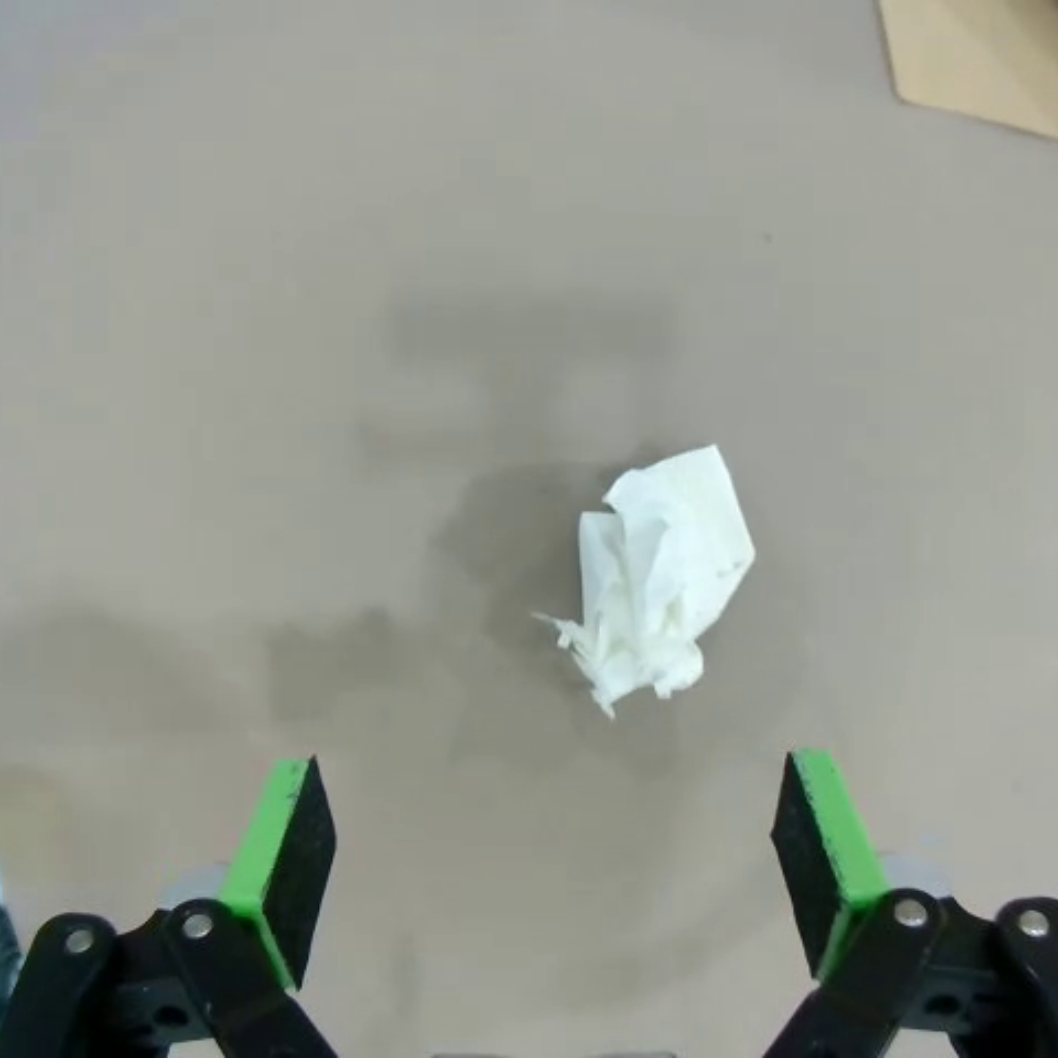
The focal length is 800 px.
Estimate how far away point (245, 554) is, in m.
0.22
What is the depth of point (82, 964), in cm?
7.5
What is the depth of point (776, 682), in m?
0.23
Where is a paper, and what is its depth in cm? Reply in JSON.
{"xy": [666, 560], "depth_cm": 18.8}
